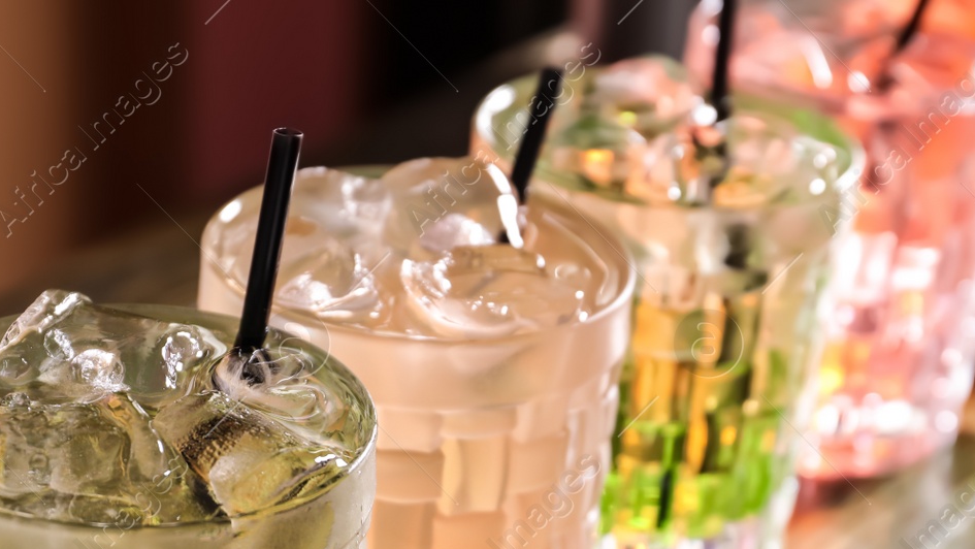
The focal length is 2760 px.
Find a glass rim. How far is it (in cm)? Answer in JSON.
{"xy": [441, 338], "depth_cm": 51.2}
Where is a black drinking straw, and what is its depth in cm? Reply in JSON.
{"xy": [268, 241], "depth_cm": 47.6}
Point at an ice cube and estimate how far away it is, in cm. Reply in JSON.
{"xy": [72, 462], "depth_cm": 45.5}
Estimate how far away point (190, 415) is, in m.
0.472
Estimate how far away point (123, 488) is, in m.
0.456
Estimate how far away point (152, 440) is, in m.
0.462
